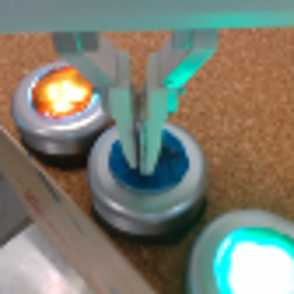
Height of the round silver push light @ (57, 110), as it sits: 45 millimeters
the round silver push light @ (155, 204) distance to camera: 190 millimeters
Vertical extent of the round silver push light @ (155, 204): 44 millimeters
